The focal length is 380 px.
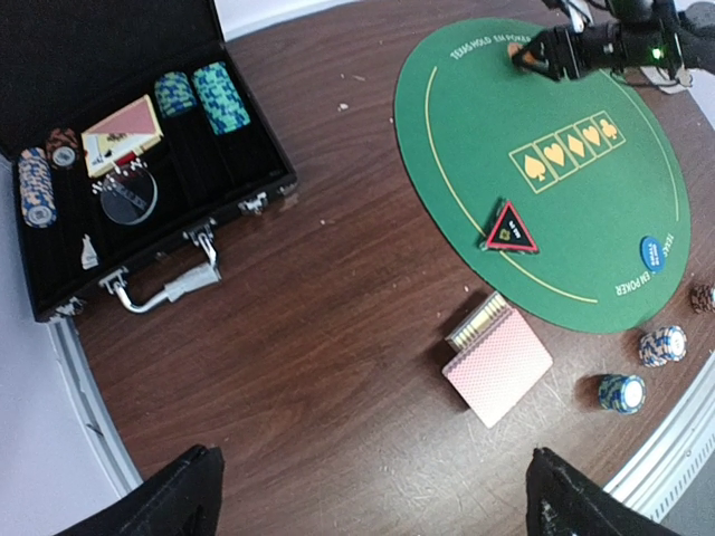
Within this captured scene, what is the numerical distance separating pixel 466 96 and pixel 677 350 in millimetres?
395

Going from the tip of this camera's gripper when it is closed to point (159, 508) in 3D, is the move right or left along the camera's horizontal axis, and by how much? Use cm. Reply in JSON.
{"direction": "left", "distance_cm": 4.6}

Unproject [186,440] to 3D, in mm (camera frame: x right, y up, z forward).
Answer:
(-165, -146, 293)

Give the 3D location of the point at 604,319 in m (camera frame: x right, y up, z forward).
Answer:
(0.272, -0.046, 0.370)

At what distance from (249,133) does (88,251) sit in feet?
0.669

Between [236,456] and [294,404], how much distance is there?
2.88 inches

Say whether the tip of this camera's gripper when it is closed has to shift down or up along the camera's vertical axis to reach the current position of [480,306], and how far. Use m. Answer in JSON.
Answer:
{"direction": "up", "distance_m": 0.027}

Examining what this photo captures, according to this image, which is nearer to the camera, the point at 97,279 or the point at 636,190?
the point at 97,279

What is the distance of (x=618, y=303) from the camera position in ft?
1.239

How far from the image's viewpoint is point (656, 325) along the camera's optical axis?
1.252ft

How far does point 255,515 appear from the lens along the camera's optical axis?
28.6 centimetres

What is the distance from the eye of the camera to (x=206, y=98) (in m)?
0.332

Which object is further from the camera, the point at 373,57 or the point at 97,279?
the point at 373,57

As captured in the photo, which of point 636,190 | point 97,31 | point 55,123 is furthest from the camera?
point 636,190

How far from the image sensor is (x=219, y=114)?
0.330 m

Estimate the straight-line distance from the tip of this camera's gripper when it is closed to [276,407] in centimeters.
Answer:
24.1

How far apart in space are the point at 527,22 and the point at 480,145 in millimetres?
304

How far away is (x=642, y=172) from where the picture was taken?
0.433m

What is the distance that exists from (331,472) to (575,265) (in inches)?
13.20

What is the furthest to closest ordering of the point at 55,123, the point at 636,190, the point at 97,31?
the point at 636,190 > the point at 55,123 > the point at 97,31

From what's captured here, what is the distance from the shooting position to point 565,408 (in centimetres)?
34.4

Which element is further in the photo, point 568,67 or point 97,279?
point 568,67

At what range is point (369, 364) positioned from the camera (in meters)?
0.331

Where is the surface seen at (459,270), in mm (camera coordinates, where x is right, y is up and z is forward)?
(91, 8, 361)

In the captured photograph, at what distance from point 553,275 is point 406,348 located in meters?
0.182

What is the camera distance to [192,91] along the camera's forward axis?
0.339 meters

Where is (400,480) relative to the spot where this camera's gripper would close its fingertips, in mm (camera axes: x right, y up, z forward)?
(29, -131, 217)
